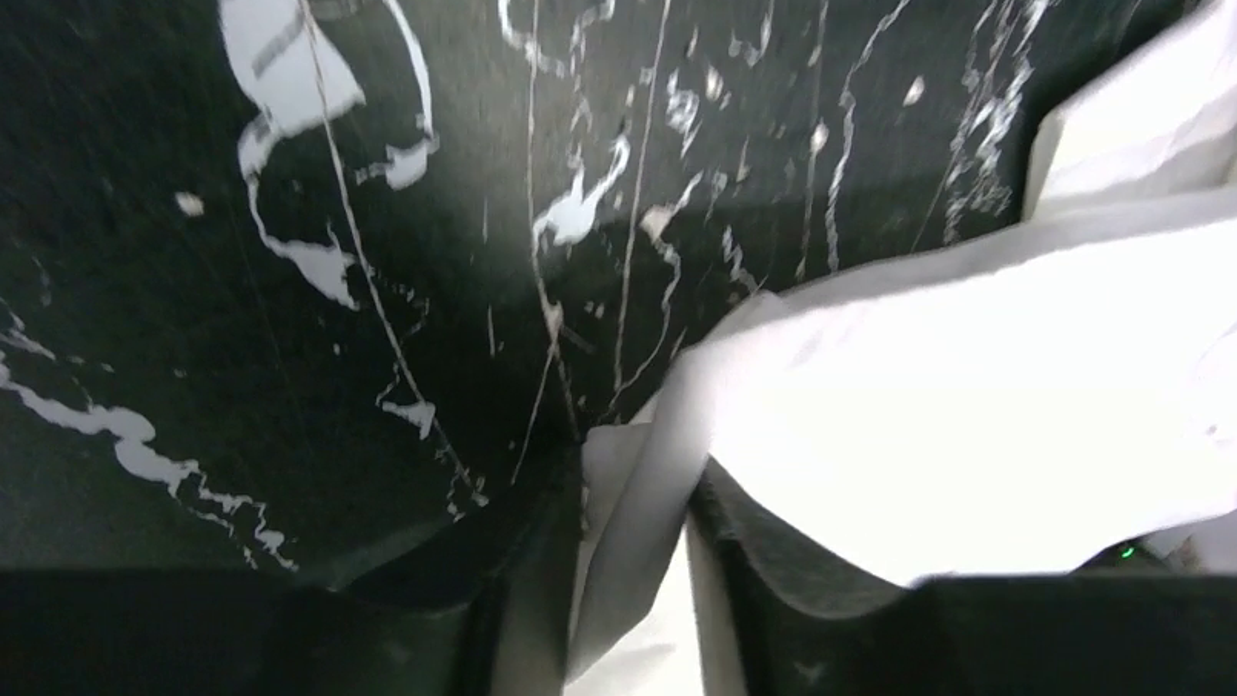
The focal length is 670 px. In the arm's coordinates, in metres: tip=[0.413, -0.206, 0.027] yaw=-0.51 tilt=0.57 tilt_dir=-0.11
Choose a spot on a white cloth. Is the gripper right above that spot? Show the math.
White cloth: at (1016, 391)
Going straight down, the gripper lands at: (629, 449)
Offset right in the picture: about 0.143 m
Offset up in the picture: about -0.035 m, after correcting for the viewing angle (in raw pixels, the point is above the landing spot)
Picture right, in the arm's axes = (cos(yaw), sin(yaw)) = (cos(-0.51), sin(-0.51)) = (0.873, -0.488)
Picture up, in the arm's axes = (-sin(yaw), cos(yaw)) = (0.488, 0.873)
Move = offset right * picture right + offset up * picture up = 0.143 * (0.873, -0.488) + (-0.035) * (0.488, 0.873) = (0.108, -0.100) m
New position = tip + move = (0.413, -0.206) + (0.108, -0.100) = (0.521, -0.306) m
Distance to move = sqrt(0.108^2 + (-0.100)^2) = 0.147 m
Lined up (within 0.02 m)? 0.147 >= 0.02, so no
